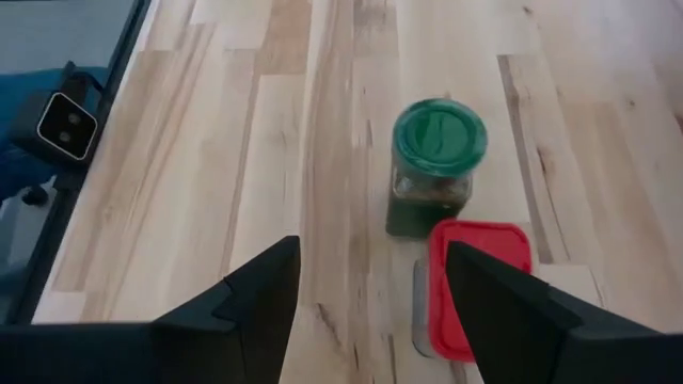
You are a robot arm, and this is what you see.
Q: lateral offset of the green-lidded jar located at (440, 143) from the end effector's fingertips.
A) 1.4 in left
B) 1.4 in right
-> B) 1.4 in right
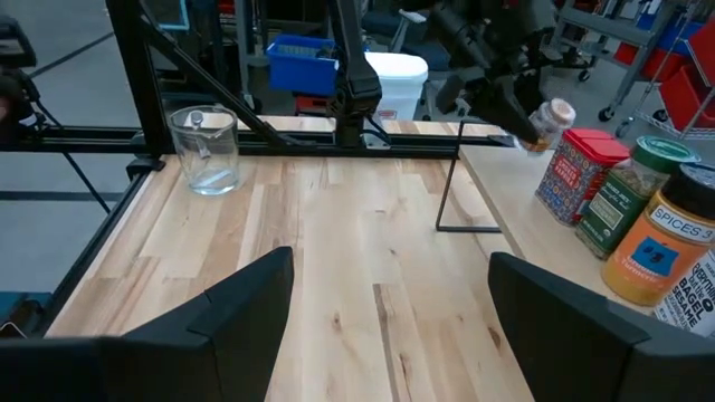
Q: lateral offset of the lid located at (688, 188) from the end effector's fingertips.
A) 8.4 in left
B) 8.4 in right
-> B) 8.4 in right
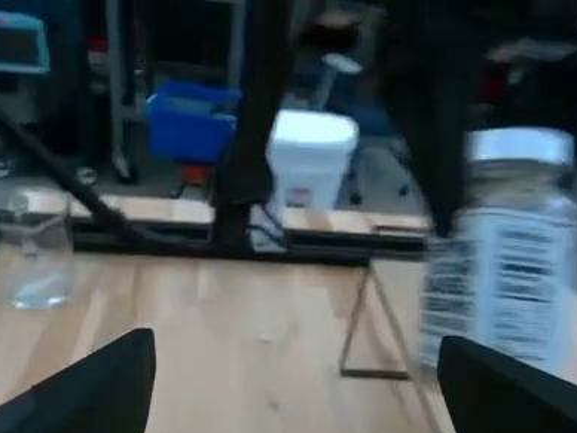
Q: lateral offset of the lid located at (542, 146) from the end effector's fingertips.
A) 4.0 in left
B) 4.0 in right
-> B) 4.0 in right
